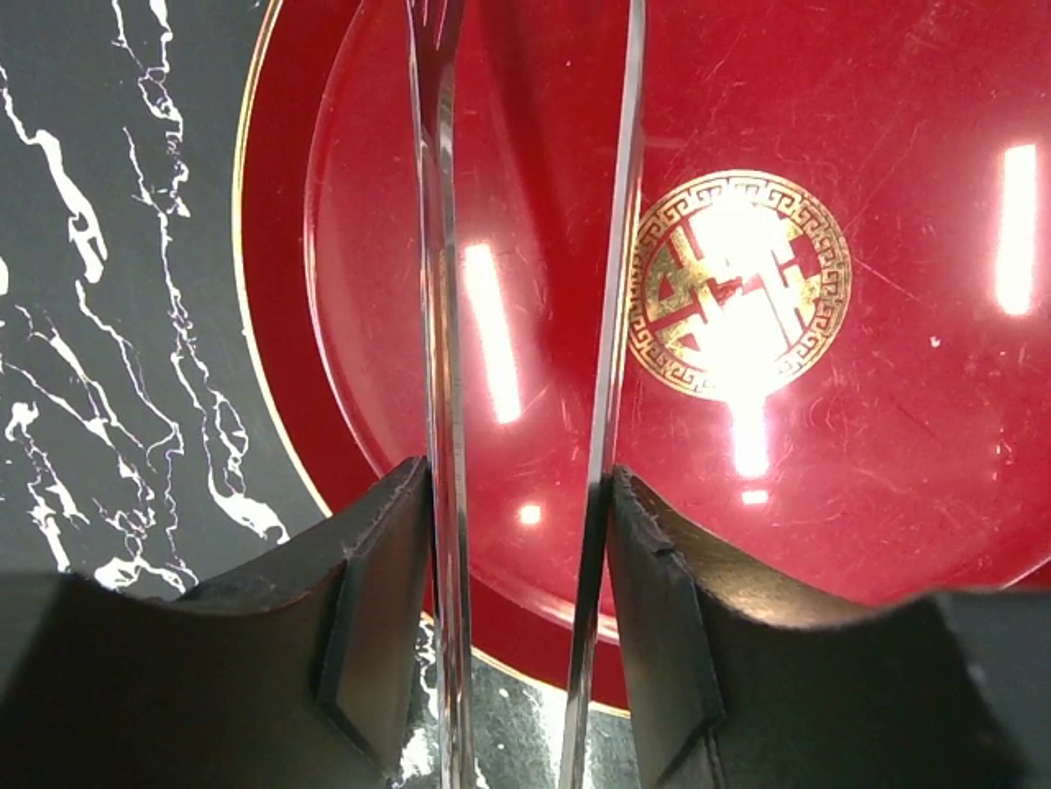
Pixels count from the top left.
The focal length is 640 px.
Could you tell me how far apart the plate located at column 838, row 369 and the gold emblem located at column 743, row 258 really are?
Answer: 0.046 metres.
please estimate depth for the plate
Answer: 0.199 metres.
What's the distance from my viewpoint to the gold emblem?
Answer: 0.193 metres.
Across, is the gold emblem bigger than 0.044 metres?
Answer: Yes.
